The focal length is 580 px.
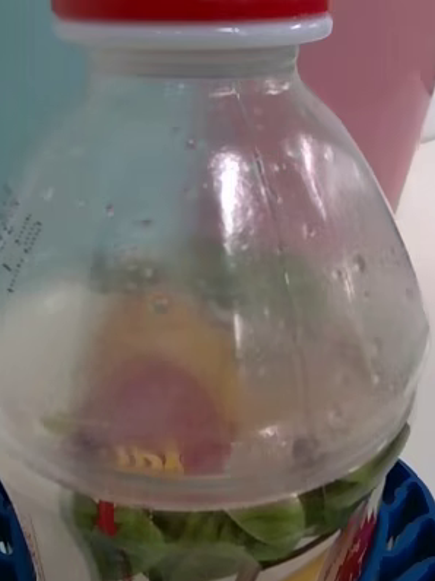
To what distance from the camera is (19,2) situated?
0.128 m

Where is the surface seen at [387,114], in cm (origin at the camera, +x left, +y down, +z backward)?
(-7.8, -8.1, -26.3)

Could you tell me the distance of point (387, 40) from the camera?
0.789 ft

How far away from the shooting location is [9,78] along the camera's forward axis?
0.452 ft

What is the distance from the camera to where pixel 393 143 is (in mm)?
277

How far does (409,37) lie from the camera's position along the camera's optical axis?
0.245m

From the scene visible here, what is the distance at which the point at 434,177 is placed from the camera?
0.549 metres

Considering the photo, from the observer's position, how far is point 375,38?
238 millimetres

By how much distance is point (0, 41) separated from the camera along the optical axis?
133mm

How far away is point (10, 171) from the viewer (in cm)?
15.0
